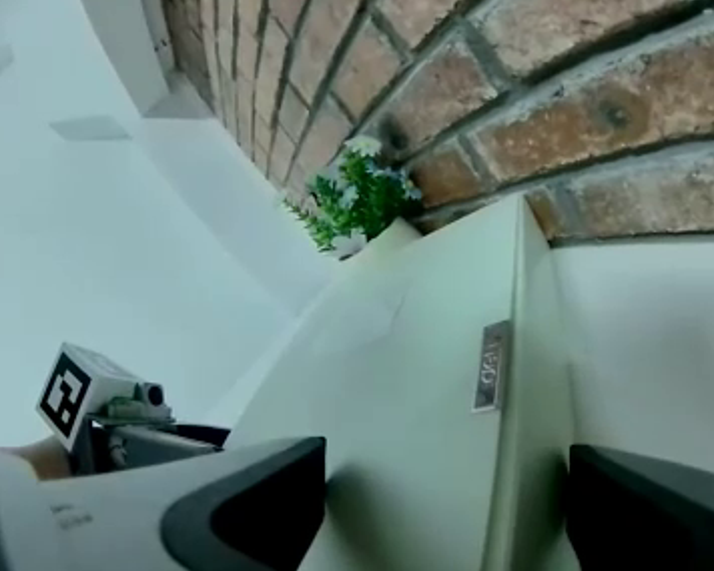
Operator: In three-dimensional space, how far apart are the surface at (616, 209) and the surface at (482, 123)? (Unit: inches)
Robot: 4.3 inches.
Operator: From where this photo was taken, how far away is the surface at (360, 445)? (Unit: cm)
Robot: 9.7 centimetres.
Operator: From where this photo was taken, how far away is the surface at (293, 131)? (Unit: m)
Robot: 0.452 metres.
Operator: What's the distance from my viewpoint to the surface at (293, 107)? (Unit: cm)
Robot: 39.6 centimetres.
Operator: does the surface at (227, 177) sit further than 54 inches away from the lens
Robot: Nope.
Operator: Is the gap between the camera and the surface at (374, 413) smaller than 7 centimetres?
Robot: Nope.
